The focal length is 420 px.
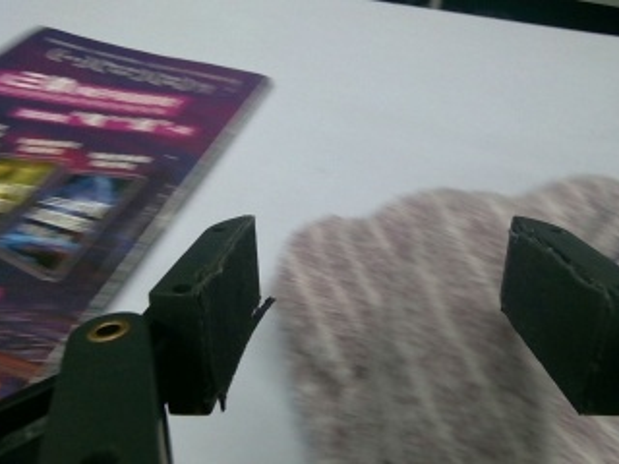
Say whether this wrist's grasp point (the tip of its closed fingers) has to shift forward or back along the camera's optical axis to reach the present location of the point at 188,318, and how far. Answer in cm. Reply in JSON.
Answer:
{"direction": "back", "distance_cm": 3.8}

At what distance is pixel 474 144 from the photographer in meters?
0.260

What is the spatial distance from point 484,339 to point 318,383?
72mm

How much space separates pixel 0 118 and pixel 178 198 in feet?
0.431

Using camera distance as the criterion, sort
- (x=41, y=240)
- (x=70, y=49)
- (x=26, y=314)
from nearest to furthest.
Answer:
(x=26, y=314), (x=41, y=240), (x=70, y=49)

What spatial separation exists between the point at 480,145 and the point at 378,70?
0.108 metres

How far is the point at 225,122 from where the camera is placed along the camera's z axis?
0.895 feet

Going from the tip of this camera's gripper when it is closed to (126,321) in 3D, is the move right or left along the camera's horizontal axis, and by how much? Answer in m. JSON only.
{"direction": "left", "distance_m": 0.049}

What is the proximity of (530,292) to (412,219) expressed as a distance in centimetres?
13.3

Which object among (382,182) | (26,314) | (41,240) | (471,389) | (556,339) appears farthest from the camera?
(382,182)

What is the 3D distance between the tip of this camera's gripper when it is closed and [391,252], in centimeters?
9.8

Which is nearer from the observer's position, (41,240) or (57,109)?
(41,240)

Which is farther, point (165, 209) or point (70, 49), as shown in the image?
point (70, 49)

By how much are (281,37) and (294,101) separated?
0.097 metres

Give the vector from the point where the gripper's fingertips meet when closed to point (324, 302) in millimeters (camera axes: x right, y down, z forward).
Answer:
(-12, 25, 79)

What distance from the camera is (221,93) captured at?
0.290 meters

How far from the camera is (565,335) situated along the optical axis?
76 mm

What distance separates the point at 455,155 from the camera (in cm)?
25.3

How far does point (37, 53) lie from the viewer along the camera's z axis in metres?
0.314

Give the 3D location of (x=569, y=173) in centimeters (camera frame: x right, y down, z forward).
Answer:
(15.8, -3.6, 24.1)

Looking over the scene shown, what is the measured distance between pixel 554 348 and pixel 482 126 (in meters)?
0.223

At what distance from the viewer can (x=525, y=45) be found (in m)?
0.344

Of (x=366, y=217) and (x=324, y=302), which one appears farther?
(x=366, y=217)

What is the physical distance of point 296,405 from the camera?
0.162 meters

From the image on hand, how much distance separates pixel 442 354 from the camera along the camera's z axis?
16.9cm

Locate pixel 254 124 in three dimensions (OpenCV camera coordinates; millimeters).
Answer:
(-35, -70, 277)

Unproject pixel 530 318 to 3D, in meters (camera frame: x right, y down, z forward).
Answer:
(0.049, 0.019, 0.089)
